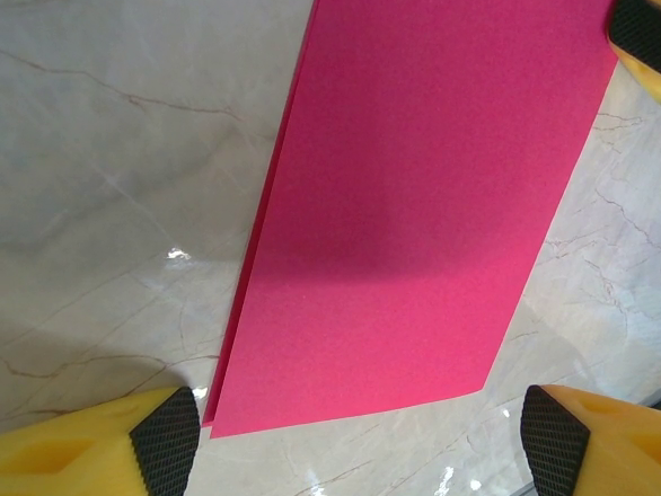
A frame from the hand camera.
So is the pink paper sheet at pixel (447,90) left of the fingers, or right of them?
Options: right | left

right

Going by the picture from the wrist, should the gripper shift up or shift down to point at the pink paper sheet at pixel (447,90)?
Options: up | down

up

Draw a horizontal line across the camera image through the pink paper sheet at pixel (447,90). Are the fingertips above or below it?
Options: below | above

below

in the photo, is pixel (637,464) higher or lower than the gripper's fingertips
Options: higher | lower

lower

